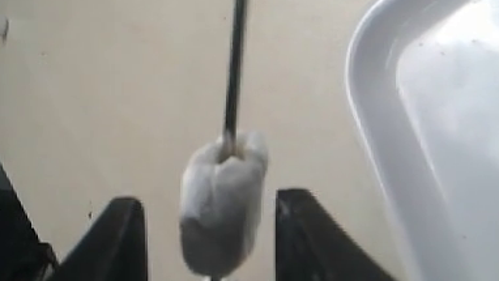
Is the tray at <485, 63> rightward of where the gripper currently is?
(a) Yes (b) No
Answer: a
How far forward along the approach axis does the tray at <485, 63> sit relative to the gripper's fingertips?
(a) 0.092 m (b) 0.065 m
Answer: a
